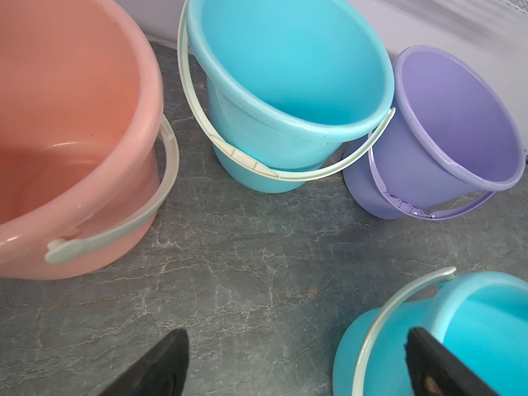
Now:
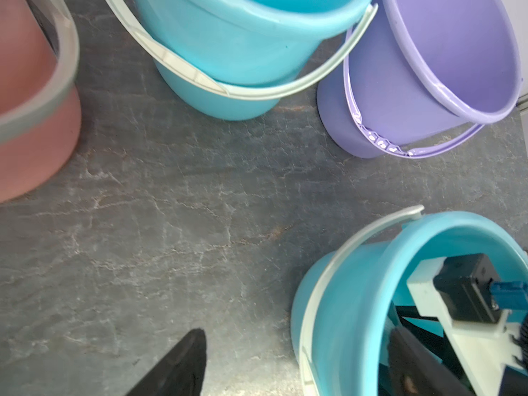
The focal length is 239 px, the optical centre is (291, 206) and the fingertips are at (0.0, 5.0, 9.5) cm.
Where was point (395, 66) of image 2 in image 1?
[413, 149]
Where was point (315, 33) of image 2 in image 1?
[352, 136]
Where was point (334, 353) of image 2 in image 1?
out of view
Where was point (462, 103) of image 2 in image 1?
[475, 176]
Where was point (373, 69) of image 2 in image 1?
[394, 151]
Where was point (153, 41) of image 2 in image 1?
[225, 143]
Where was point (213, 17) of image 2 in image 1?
[278, 131]
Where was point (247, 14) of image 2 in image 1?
[305, 130]
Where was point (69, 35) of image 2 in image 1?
[172, 146]
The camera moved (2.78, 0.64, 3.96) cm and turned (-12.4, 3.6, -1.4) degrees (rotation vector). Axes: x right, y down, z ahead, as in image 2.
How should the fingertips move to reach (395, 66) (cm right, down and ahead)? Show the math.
In image 1: (413, 149)
Lens distortion: small, but non-square pixels can throw off triangulation
Estimated depth ≈ 22.3 cm
Right of the camera ≈ 9.7 cm
Down from the camera ≈ -12.3 cm
Offset = (right, down, depth) - fingertips = (9.7, -12.3, 22.3) - (0.0, 5.0, 9.5) = (9.7, -17.3, 12.8) cm
Would the fingertips close on that exact spot? no
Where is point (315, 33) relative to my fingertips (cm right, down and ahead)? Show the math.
In image 1: (352, 136)
Lens distortion: small, but non-square pixels can throw off triangulation
Estimated depth ≈ 16.2 cm
Right of the camera ≈ 1.6 cm
Down from the camera ≈ -11.1 cm
Offset = (right, down, depth) - fingertips = (1.6, -11.1, 16.2) - (0.0, 5.0, 9.5) = (1.6, -16.1, 6.7) cm
Would the fingertips close on that exact spot? no
